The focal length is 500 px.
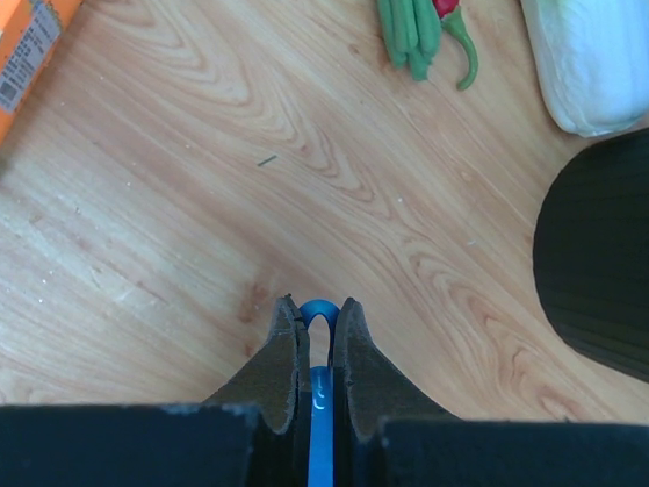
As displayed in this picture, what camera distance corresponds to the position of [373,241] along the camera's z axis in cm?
33.6

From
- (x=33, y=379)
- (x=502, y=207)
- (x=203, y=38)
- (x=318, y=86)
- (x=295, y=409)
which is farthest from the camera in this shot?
(x=502, y=207)

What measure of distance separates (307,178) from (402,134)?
74 millimetres

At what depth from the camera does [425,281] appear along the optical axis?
350 millimetres

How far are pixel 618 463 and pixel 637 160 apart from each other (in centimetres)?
34.5

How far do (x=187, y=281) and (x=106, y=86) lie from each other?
0.390ft

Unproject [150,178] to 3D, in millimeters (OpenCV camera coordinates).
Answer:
(-100, -37, 290)

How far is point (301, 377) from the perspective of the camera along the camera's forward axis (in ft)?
0.29

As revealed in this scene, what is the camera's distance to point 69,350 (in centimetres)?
27.9

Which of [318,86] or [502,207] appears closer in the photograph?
[318,86]

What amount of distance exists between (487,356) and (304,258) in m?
0.16

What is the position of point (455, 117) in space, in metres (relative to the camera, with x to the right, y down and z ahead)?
(0.092, -0.088, 0.353)

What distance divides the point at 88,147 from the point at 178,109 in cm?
5.4

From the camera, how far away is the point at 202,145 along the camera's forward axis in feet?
0.98

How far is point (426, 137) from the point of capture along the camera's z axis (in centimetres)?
34.7

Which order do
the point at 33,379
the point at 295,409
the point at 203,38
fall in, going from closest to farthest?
the point at 295,409
the point at 33,379
the point at 203,38

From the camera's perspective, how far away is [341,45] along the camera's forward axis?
12.78 inches

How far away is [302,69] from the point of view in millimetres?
317

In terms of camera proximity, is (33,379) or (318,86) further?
(318,86)

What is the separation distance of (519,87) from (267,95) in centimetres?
19.0

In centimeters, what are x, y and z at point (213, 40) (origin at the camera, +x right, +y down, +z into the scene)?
(-6.6, -12.0, 29.9)

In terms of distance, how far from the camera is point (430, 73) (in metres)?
0.35

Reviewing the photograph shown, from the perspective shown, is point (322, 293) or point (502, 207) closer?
point (322, 293)
